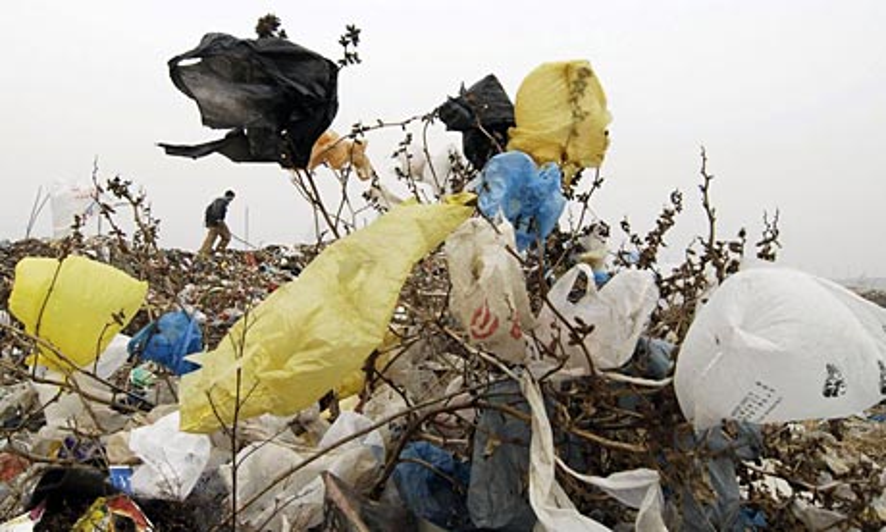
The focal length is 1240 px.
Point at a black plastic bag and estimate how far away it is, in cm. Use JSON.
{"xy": [257, 97], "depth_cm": 216.8}
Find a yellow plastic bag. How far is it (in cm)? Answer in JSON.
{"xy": [316, 324], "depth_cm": 182.5}
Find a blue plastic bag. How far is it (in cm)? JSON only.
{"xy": [522, 195], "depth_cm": 223.2}
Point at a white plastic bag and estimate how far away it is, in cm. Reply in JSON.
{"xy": [490, 288], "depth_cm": 185.8}
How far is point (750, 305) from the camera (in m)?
1.706
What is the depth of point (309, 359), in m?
1.827
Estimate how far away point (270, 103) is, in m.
2.181
